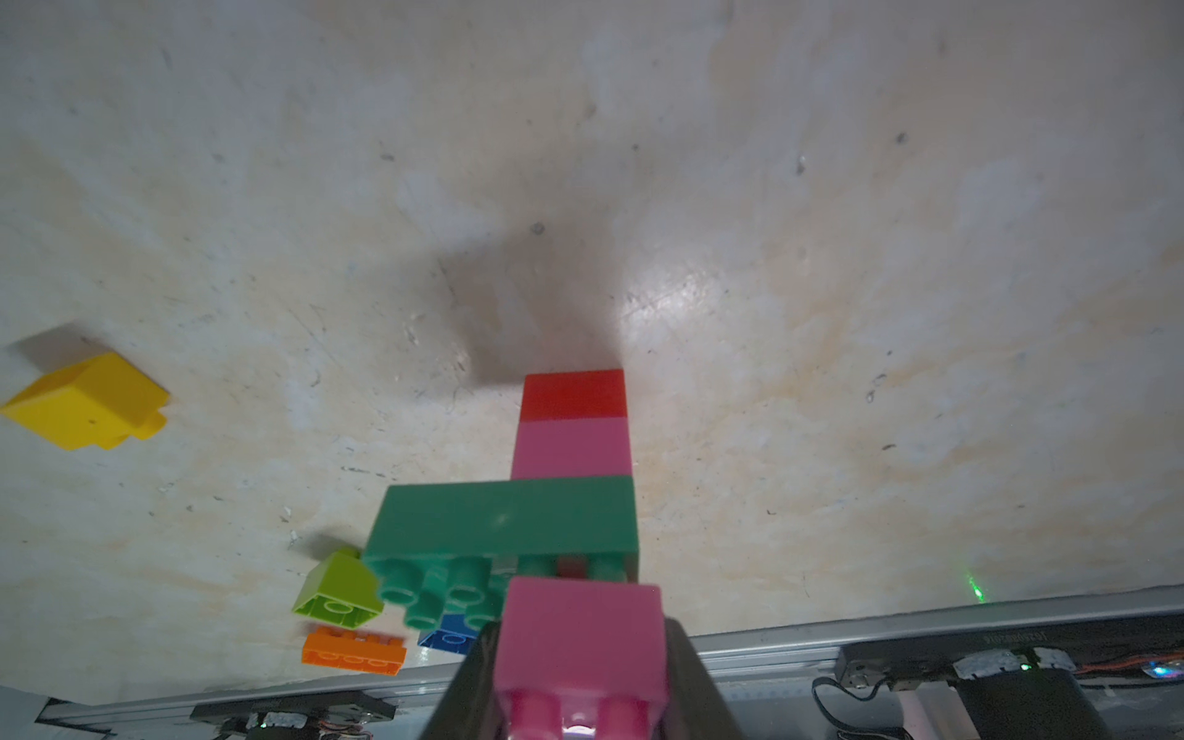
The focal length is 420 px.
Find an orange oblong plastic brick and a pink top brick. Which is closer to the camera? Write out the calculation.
Orange oblong plastic brick: pixel (335, 649), depth: about 26.9 cm
Pink top brick: pixel (581, 643), depth: about 7.1 cm
Compare the depths: 7.1 < 26.9
Closer: pink top brick
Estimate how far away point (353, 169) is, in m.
0.098
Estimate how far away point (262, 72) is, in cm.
8.7
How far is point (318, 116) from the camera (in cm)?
9.1
